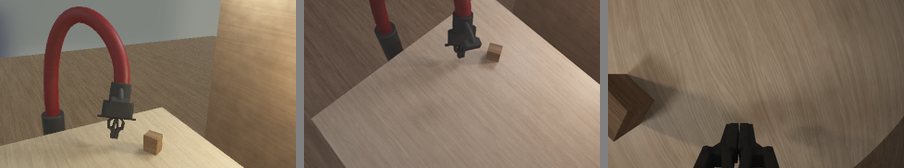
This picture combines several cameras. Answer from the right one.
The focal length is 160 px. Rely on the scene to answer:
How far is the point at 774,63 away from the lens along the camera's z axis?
7.69 inches

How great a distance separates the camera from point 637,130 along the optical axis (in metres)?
0.161

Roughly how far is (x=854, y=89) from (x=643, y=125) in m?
0.313

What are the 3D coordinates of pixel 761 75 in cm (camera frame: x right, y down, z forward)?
(0.6, -1.0, 19.3)

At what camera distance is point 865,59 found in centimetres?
23.3

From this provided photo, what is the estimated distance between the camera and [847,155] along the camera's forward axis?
0.236 meters

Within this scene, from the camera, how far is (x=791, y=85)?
20.2 centimetres

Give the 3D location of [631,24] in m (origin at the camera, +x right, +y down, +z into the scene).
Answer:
(-0.159, -0.075, 0.151)

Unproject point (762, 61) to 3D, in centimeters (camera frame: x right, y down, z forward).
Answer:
(0.8, -2.7, 19.2)

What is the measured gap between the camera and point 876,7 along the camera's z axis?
240 mm

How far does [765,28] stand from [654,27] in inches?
5.54

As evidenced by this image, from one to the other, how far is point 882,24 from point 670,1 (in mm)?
380

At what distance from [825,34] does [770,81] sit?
0.361ft

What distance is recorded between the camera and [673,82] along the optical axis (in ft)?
0.557

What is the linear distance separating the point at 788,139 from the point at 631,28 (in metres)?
0.256

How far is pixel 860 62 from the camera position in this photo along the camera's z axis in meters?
0.229

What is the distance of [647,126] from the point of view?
164mm
